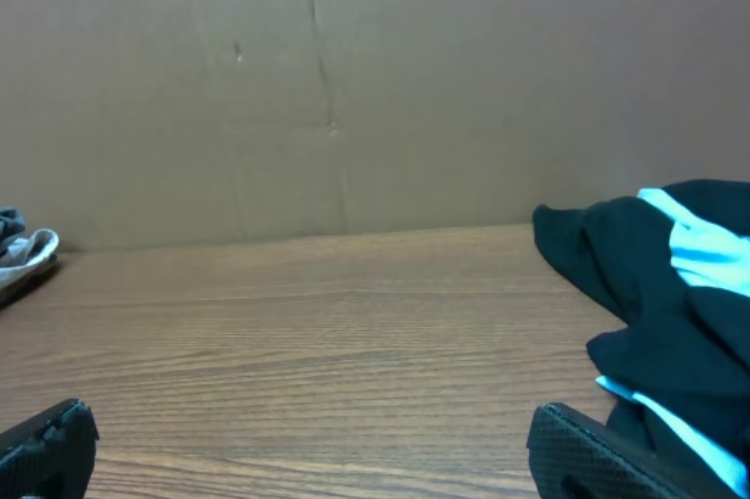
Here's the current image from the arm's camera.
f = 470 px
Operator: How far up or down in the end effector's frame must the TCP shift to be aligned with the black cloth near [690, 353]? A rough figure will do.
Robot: Move the gripper 12 centimeters down.
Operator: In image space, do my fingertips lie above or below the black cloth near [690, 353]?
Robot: In the photo, the fingertips are below the black cloth near [690, 353].
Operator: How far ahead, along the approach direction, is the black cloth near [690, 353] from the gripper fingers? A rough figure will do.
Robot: Looks like 18 centimeters.
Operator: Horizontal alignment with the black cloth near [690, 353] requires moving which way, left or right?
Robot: From what I can see, right.
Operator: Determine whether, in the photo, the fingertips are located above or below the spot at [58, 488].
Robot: In the photo, the fingertips are above the spot at [58, 488].
